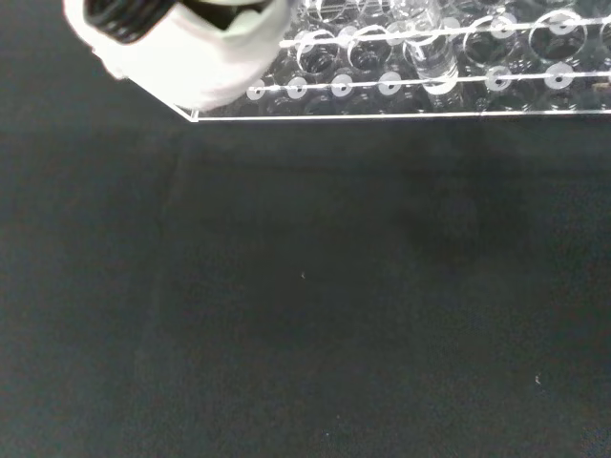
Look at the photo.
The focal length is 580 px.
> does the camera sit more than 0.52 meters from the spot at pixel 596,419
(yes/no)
No.
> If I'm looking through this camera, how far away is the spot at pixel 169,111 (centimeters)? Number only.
32.2
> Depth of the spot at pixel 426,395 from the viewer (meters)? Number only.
0.235
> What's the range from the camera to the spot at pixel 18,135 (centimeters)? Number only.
36.5
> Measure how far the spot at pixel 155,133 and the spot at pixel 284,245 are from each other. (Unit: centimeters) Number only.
10.7
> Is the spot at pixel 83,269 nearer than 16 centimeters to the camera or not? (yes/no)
No.
